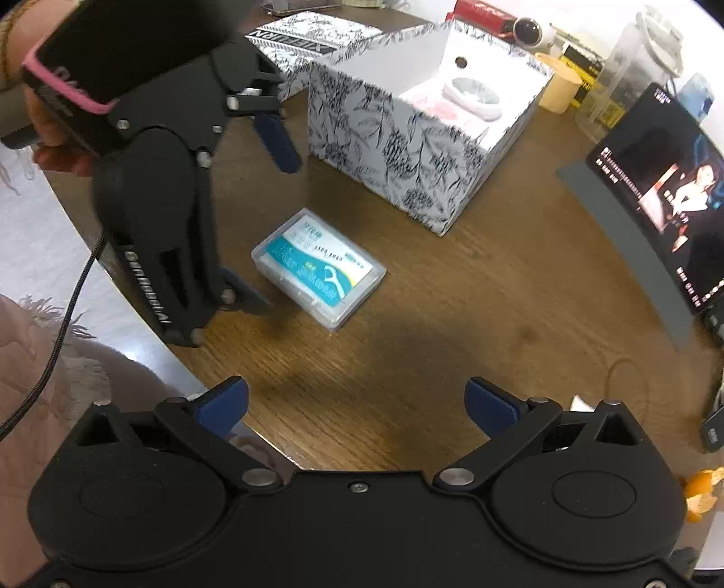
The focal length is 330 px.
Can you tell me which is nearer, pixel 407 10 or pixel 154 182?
pixel 154 182

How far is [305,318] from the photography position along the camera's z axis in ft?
0.794

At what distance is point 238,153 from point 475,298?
0.266m

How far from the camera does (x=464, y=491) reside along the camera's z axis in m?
0.052

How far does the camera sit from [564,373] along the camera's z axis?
24.6 cm

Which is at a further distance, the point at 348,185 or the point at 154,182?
the point at 348,185

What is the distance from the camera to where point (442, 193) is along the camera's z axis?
0.794 feet

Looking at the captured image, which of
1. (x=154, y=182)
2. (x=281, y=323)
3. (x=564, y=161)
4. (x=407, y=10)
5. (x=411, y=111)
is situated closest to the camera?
(x=154, y=182)

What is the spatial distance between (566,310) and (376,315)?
0.184 m

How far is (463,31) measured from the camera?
32.8cm

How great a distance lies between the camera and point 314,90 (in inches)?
9.46

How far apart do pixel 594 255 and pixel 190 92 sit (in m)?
0.392

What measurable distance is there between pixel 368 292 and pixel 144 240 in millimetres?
162

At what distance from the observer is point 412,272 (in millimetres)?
268

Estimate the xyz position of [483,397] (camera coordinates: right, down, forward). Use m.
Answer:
(0.044, 0.036, 0.109)

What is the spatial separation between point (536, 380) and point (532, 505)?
23.2 cm

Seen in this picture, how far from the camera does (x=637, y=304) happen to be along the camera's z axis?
0.290 metres

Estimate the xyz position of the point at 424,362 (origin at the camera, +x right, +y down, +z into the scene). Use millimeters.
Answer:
(49, 48, 238)

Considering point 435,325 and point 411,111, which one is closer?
point 411,111

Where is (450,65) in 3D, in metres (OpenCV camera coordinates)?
(0.131, -0.329, 0.382)

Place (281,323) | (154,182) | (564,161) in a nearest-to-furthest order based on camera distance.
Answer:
(154,182), (281,323), (564,161)

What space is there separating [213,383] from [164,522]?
190mm

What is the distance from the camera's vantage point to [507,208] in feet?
1.028
